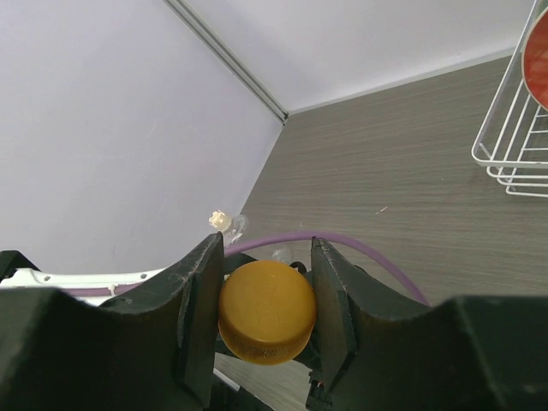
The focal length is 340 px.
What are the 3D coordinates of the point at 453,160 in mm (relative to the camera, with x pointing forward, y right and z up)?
(555, 297, 74)

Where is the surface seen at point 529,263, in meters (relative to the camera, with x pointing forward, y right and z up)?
(0.406, 0.311, -0.071)

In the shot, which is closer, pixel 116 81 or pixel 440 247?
pixel 440 247

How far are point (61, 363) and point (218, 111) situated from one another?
95.8cm

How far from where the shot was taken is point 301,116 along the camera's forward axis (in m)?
0.98

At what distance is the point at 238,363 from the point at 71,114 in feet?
2.04

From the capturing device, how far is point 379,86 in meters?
0.80

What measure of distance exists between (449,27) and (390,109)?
181 millimetres

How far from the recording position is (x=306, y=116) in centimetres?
96.1

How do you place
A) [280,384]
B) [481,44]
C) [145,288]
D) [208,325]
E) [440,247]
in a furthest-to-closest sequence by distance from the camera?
1. [481,44]
2. [280,384]
3. [440,247]
4. [208,325]
5. [145,288]

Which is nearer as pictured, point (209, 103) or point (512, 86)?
point (512, 86)

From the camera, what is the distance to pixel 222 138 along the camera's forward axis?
958 millimetres

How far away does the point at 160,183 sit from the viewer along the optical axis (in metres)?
0.85

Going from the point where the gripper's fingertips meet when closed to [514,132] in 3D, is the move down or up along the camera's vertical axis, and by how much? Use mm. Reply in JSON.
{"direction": "up", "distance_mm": 121}

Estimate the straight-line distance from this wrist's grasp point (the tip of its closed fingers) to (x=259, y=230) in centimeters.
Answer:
66.7

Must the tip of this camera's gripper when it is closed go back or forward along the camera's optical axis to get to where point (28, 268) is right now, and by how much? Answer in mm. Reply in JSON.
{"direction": "forward", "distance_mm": 168}

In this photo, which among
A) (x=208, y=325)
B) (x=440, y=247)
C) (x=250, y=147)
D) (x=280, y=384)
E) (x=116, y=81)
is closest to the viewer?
(x=208, y=325)

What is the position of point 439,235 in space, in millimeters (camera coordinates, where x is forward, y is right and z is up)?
(501, 247, -46)

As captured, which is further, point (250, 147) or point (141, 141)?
point (250, 147)

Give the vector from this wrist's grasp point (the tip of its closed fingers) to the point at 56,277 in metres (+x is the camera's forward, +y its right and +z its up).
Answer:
(0.158, -0.200, -0.049)

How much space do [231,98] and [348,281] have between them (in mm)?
952

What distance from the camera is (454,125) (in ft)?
1.94

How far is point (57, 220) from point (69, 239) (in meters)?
0.05

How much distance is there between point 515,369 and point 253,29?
0.94 meters

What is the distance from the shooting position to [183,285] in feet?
0.29

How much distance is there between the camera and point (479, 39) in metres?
0.63

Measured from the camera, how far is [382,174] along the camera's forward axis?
646 millimetres
